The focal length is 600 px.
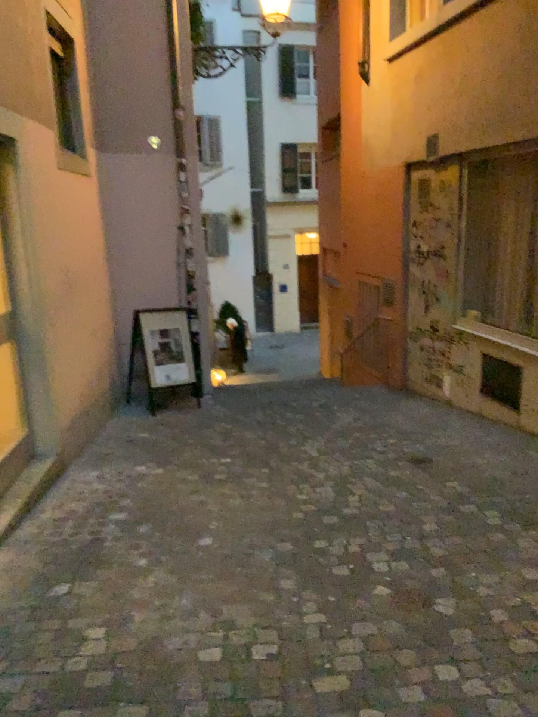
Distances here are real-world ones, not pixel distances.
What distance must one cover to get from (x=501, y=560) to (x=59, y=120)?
14.3ft

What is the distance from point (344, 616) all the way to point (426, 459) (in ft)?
7.27

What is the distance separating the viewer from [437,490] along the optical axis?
12.7 feet

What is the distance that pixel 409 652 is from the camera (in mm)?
2217

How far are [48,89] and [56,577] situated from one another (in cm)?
350

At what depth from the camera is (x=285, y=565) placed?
117 inches

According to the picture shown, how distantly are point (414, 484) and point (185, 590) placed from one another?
187 cm

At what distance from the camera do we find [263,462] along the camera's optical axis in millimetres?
4691

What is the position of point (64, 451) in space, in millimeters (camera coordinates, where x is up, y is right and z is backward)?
(-767, -1555, -4566)

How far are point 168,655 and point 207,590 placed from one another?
0.49m

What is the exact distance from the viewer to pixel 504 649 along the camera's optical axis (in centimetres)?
219

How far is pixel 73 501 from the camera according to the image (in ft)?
13.0

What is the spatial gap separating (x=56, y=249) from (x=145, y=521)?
2187 millimetres

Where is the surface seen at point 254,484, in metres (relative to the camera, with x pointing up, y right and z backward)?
(-0.95, -0.09, -4.22)

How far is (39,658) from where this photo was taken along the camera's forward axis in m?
2.30

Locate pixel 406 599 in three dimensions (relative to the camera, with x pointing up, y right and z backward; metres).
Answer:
(-1.08, 0.60, -2.58)

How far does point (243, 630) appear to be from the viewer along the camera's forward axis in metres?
2.42

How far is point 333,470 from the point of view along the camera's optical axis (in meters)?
4.41
